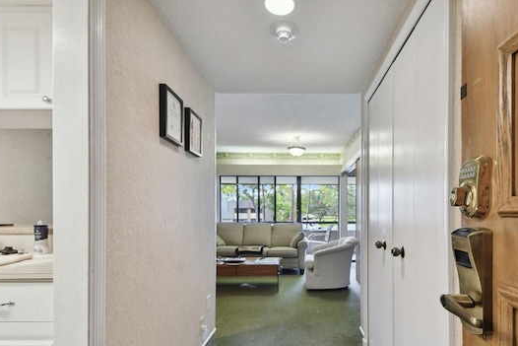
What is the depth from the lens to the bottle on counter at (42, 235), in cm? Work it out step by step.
Edge pixels: (40, 220), (41, 254)
True span across the line of sight ~ 18.2 cm
Span in pixels = sqrt((41 - 40)**2 + (254 - 220)**2) = 34 px
Focal length ~ 300 px
Distance from the camera = focal length * true span / span in pixels = 300 * 18.2 / 34 = 160.6 cm
